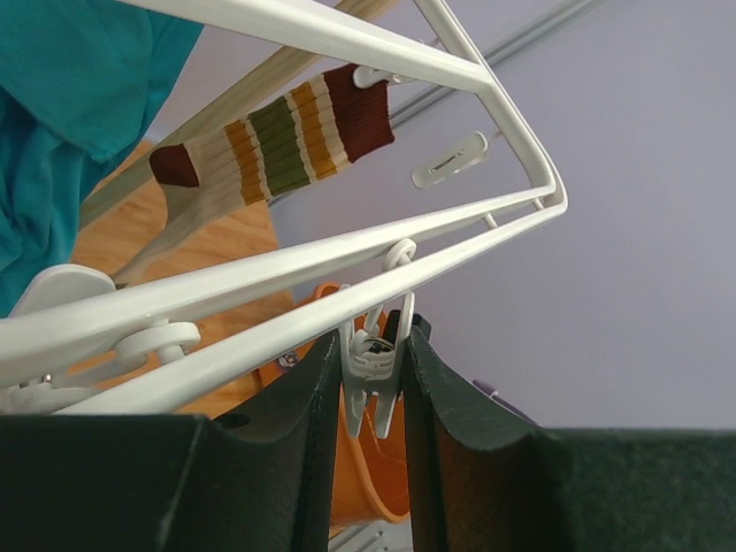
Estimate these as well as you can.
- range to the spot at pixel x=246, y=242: 87.7cm
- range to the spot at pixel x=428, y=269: 13.2cm
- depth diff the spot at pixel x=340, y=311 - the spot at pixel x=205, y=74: -59.5cm
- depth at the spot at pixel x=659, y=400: 69.7cm
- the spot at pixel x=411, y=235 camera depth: 13.5cm
